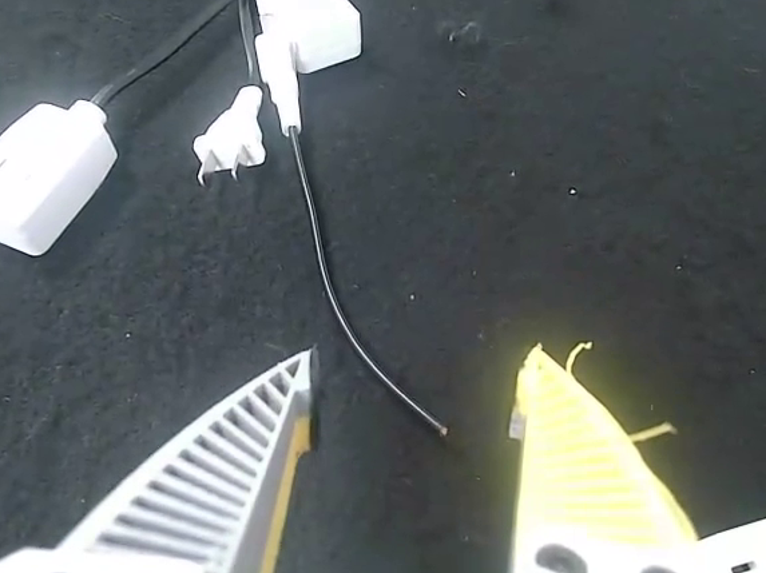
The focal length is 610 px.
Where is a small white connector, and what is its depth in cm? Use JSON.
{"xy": [231, 140], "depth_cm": 22.3}
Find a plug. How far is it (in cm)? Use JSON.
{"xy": [42, 170], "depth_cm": 20.1}
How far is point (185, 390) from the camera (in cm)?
18.6
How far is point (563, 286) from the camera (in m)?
0.210
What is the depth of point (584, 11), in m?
0.284
